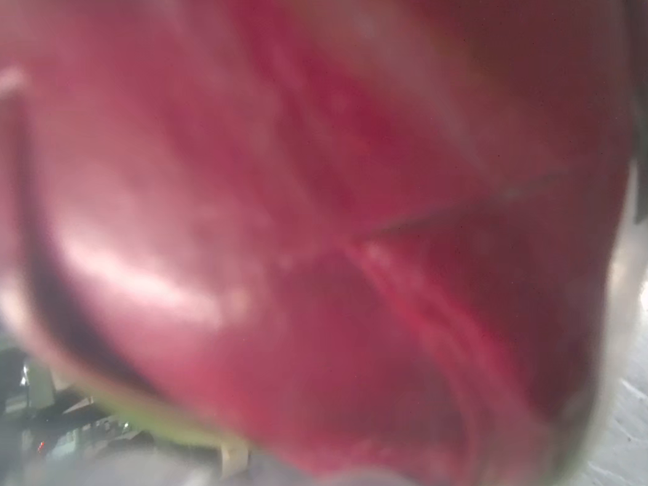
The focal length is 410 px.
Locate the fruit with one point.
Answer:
[299,186]

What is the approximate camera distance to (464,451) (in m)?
0.085

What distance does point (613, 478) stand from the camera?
15.7 cm

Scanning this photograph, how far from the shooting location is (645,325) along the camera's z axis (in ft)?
0.451

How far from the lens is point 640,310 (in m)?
0.138

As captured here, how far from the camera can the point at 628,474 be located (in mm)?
150
